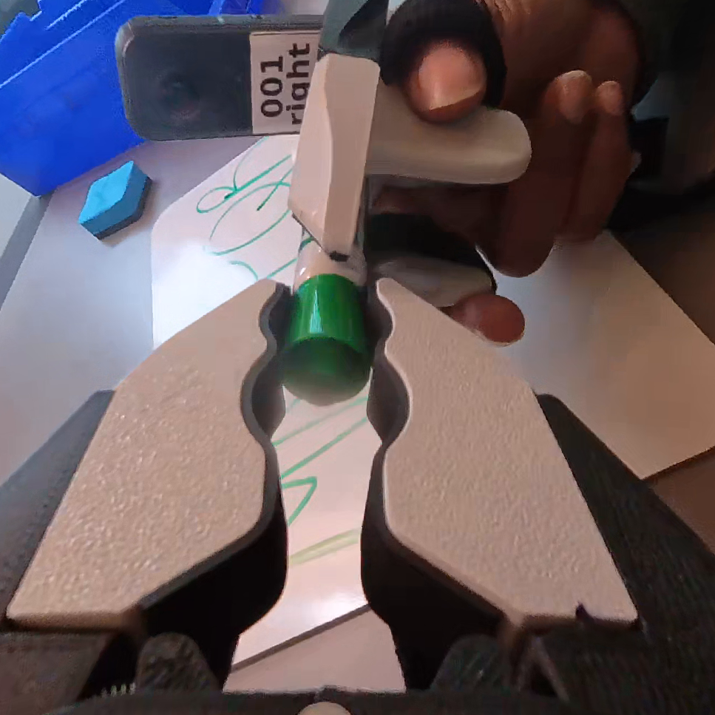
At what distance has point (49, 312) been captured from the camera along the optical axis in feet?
1.45

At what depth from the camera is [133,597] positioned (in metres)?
0.07

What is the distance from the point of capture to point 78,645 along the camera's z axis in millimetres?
61

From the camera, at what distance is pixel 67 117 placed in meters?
0.50

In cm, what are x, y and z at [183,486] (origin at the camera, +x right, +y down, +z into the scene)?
(-2.3, 1.7, 7.8)

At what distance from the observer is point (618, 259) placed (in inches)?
8.86

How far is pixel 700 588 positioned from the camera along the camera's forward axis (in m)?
0.07

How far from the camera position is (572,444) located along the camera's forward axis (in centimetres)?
8.8

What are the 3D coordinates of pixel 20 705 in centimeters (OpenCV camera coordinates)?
(-3.2, 3.2, 5.5)

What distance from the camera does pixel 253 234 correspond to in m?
0.35

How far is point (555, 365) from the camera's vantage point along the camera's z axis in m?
0.22
